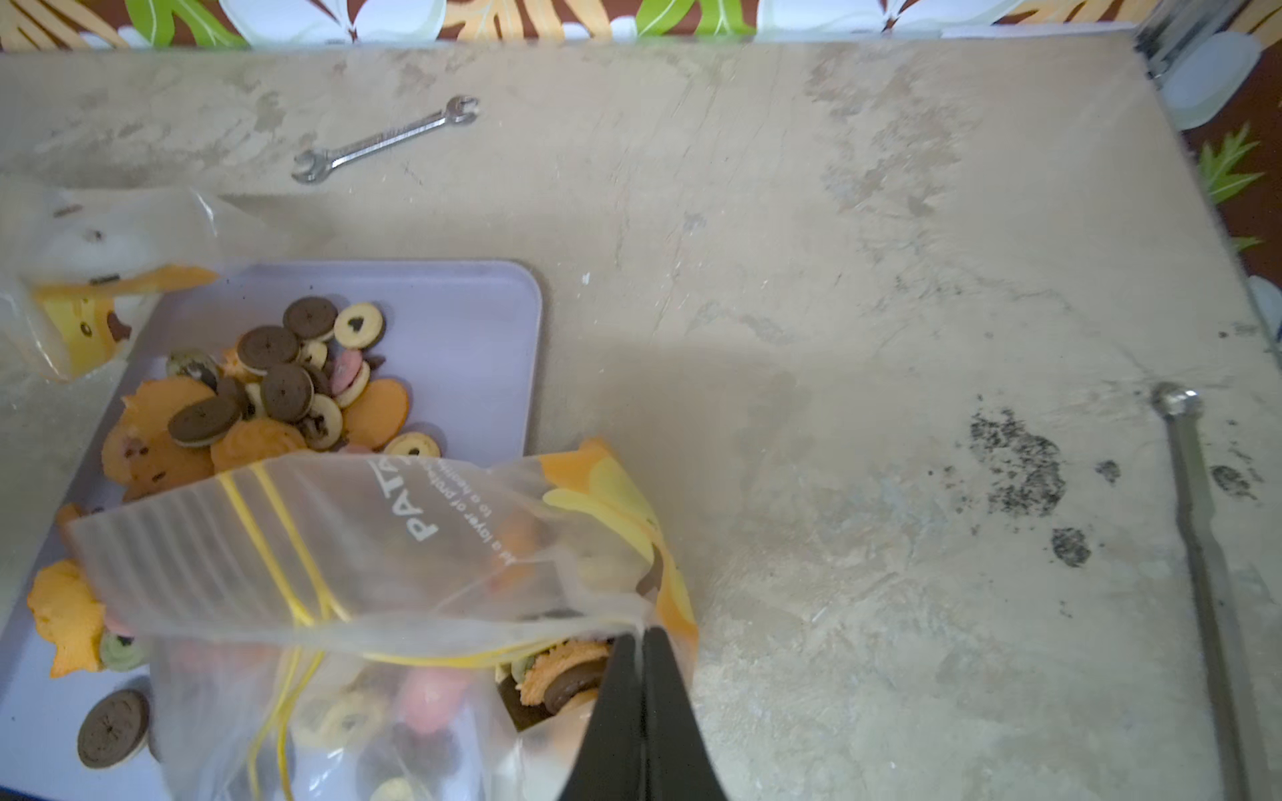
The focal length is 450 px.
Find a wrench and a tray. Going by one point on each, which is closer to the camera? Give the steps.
Wrench: at (318, 162), depth ≈ 35.6 cm
Tray: at (461, 310), depth ≈ 30.0 cm
Comparison: 30.0 < 35.6
Closer to the camera: tray
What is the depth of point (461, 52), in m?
0.401
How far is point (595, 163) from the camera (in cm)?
34.4
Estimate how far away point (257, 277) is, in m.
0.319
